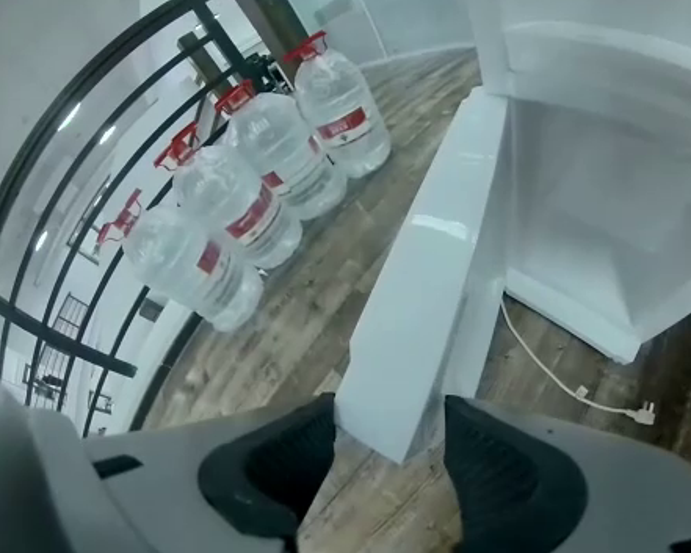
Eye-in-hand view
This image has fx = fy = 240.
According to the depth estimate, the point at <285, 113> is 27.2 inches from the camera.
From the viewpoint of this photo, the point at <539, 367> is 12.6 inches away.
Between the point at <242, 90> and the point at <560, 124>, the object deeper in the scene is the point at <242, 90>.
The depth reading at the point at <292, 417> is 3.1 inches.
